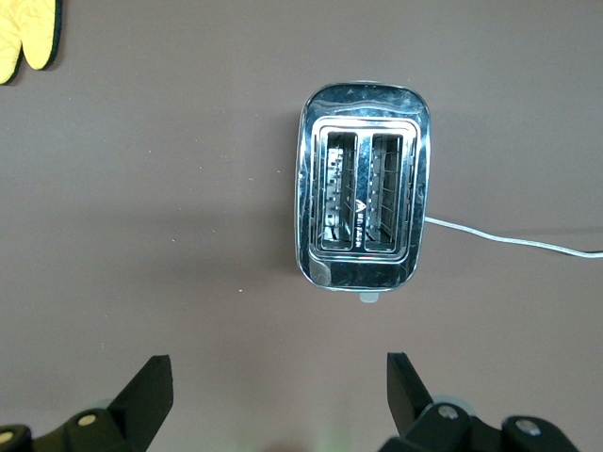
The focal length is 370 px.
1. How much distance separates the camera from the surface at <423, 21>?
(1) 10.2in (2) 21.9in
(2) 21.9in
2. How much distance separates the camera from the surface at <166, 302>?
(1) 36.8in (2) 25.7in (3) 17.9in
(2) 25.7in
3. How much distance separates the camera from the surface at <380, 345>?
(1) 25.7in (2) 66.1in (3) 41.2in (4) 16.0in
(1) 25.7in
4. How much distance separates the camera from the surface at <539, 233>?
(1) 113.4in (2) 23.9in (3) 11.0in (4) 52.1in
(2) 23.9in
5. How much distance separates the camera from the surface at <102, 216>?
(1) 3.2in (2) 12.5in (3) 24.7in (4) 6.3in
(3) 24.7in
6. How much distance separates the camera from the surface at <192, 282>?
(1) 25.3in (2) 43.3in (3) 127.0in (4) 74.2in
(1) 25.3in
